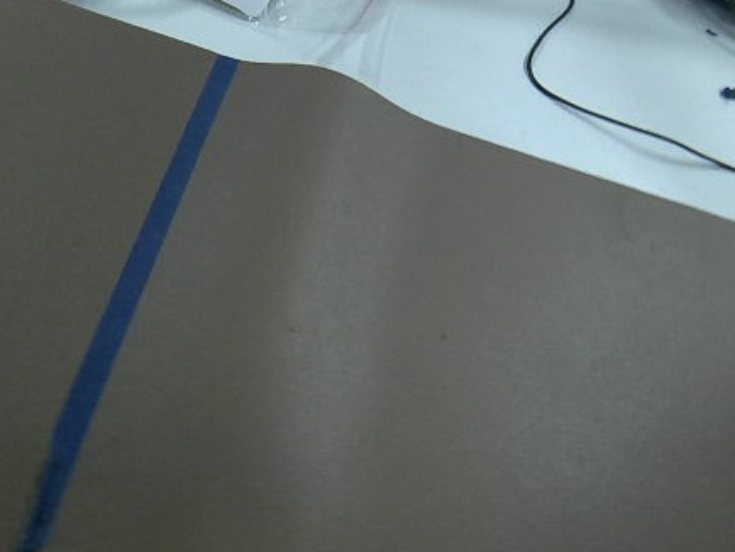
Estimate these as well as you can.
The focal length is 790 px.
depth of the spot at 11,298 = 11 inches
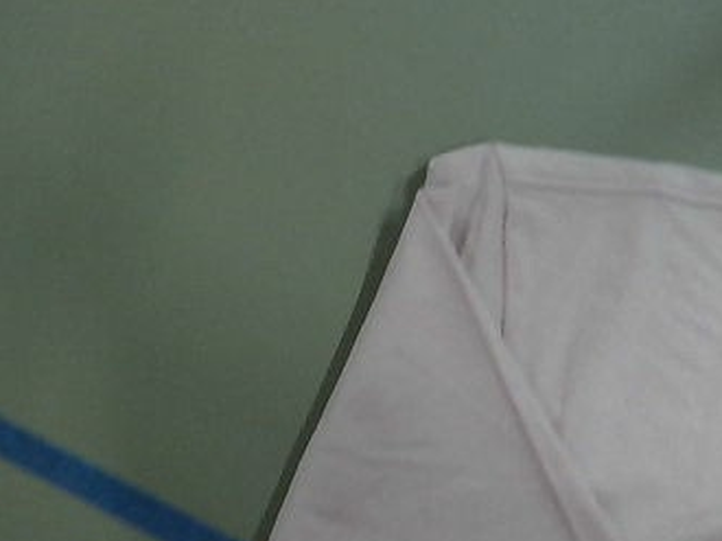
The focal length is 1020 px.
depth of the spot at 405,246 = 14 inches
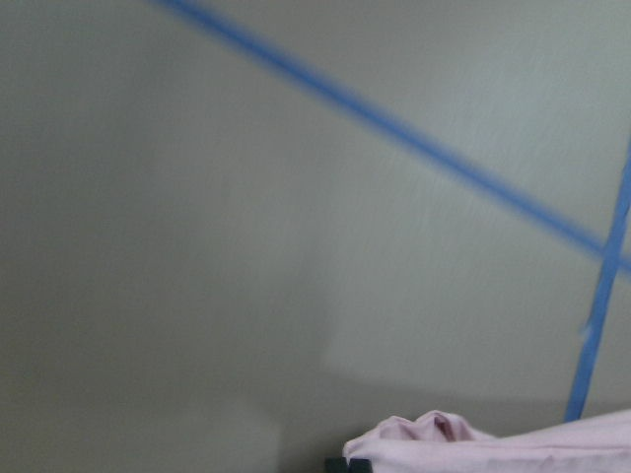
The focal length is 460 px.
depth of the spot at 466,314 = 9 inches
